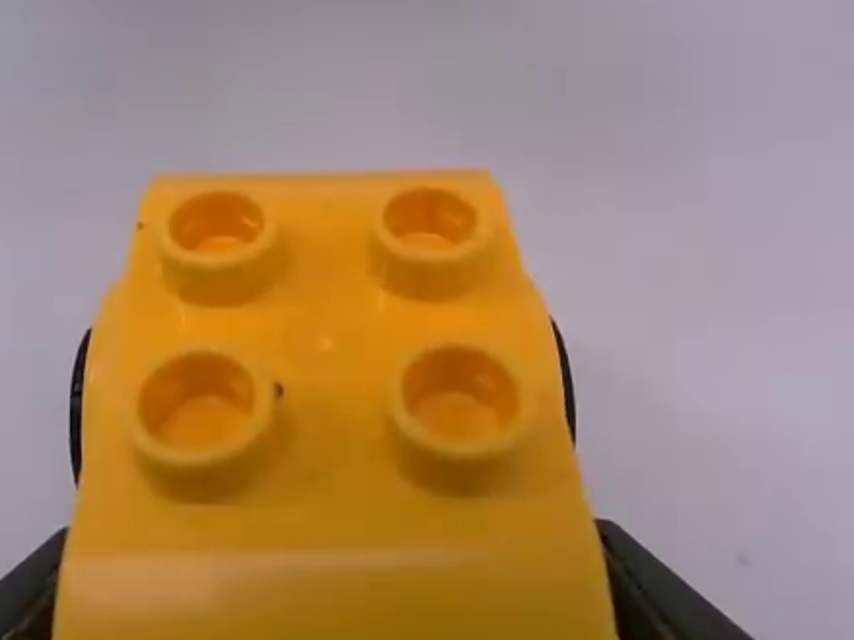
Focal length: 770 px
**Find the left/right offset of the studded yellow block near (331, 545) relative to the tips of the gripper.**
My estimate is 0.1 cm to the left.

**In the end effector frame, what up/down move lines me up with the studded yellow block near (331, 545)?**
2.8 cm up in the wrist view.

